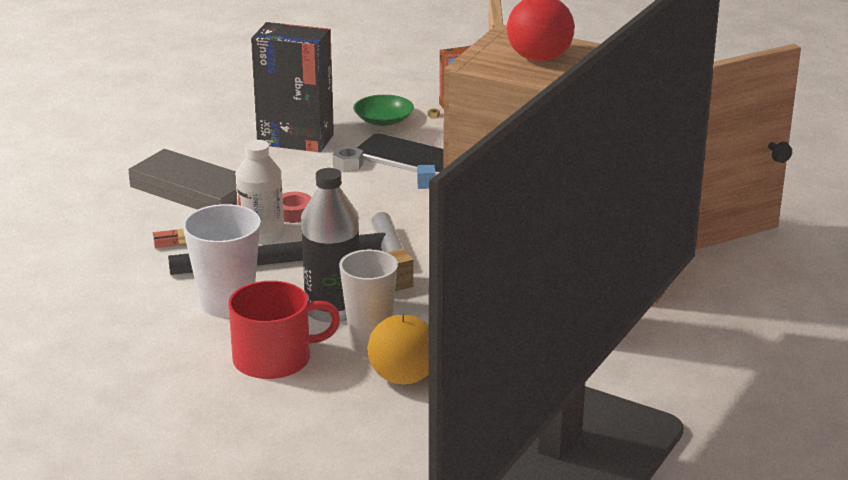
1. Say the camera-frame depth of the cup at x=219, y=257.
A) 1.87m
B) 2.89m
A
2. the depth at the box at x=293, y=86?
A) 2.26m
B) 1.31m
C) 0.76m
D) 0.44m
A
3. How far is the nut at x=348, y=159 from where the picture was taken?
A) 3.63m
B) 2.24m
B
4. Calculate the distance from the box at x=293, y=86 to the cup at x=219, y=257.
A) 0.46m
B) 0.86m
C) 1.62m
A
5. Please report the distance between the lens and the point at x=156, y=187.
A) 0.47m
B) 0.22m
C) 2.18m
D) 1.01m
C
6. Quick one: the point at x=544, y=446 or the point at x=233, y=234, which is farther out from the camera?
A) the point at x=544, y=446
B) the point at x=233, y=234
B
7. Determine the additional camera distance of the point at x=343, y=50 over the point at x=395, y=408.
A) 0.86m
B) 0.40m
A
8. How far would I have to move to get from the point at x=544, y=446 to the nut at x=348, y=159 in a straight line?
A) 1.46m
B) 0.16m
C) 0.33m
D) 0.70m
D
